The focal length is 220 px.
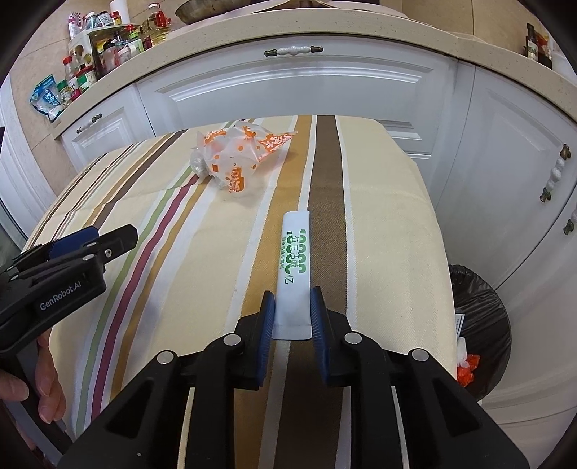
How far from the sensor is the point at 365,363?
63 mm

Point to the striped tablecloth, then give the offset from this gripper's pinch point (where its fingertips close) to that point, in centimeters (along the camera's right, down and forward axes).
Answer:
[390,231], offset (7.3, -4.5, 2.5)

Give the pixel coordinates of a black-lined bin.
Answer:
(476, 321)

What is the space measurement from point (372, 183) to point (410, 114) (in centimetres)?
43.4

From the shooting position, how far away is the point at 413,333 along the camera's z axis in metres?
0.10

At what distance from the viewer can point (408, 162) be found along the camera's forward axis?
0.728 feet

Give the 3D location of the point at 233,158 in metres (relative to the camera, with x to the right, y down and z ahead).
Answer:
(-0.048, -0.068, 0.168)

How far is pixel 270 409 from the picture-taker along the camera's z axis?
0.09 m

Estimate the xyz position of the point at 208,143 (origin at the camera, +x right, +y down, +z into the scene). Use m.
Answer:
(-0.073, -0.087, 0.171)

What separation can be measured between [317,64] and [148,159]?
392 millimetres

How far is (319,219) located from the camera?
169mm

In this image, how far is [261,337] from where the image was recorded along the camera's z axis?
8.3 centimetres

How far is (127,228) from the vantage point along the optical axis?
12.6 centimetres

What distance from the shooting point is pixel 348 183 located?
0.640 feet

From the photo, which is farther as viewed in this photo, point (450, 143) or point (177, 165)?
point (450, 143)

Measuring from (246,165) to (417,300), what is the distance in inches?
6.15

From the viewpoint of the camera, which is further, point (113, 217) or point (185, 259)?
point (113, 217)

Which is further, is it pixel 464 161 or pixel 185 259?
pixel 464 161

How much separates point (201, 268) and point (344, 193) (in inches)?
5.19
